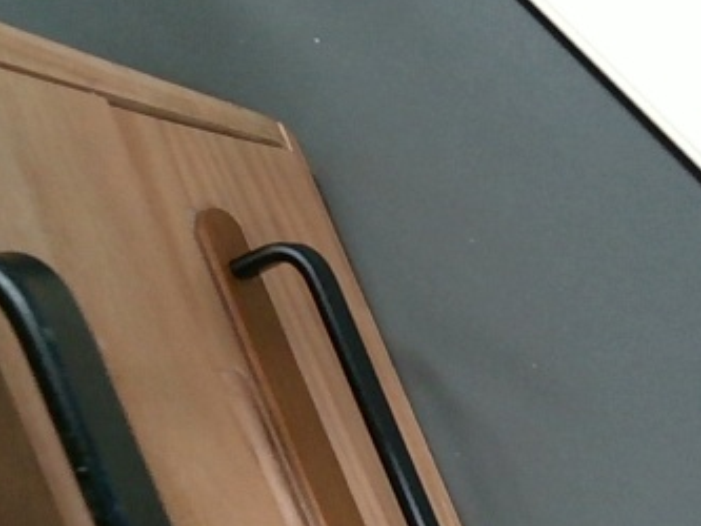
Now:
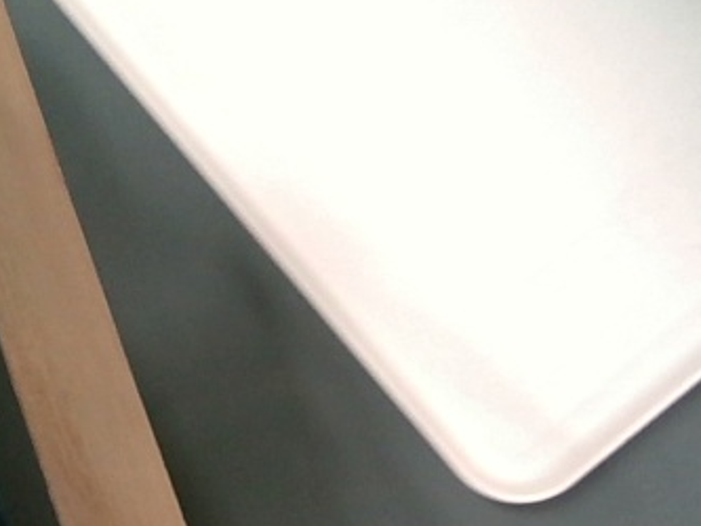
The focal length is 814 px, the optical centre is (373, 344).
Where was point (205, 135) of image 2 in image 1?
[580, 22]
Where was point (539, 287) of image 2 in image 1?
out of view
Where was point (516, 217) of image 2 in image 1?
out of view
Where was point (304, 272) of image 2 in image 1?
[700, 167]
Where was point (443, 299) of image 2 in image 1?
out of view
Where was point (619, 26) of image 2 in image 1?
out of view
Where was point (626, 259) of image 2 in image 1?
out of view
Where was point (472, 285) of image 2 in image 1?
out of view
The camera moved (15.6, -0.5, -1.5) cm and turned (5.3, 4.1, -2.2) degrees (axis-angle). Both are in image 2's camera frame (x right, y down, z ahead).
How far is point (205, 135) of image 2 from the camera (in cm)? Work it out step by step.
In image 1: (580, 22)
Lens distortion: small
Without the rotation = (580, 22) rotated by (-5.3, -4.1, 2.2) degrees = (524, 117)
Disparity in x = 524 - 205 = 319 px
Pixels from centre = 524 - 373 = 151 px
Depth = (focal length * move right - pixels from centre * move ahead) / disparity = (814 * 15.6 - 151 * (-1.5)) / 319 = (12698.4 - (-226.5)) / 319 = 12924.9 / 319 = 40.5 cm
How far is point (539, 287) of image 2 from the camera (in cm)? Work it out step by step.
In image 1: out of view, so can't triangulate
Depth by eye ≈ 36.7 cm
